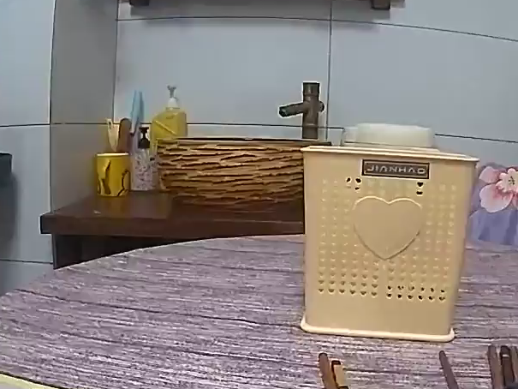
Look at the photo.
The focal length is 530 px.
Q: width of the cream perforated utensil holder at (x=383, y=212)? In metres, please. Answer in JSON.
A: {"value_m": 0.129}
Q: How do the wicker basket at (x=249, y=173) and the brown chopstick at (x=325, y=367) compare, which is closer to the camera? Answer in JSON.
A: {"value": "brown chopstick"}
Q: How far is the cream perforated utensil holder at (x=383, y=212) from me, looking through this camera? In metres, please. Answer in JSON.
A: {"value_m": 0.407}
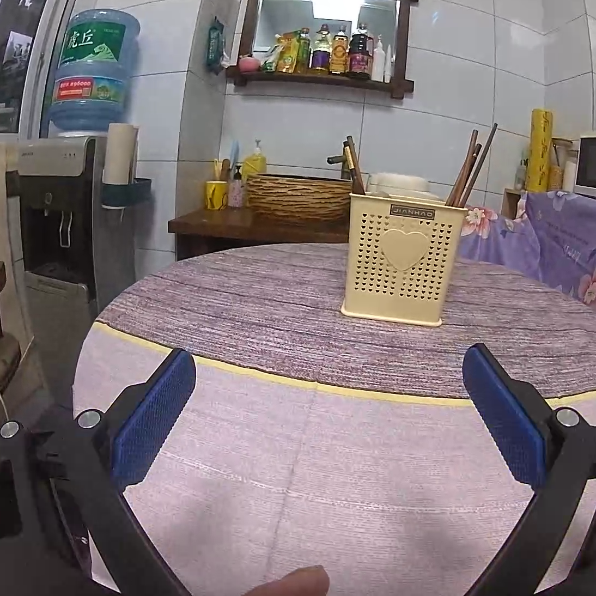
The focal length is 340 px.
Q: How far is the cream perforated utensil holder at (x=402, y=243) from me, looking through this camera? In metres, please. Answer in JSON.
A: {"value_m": 0.386}
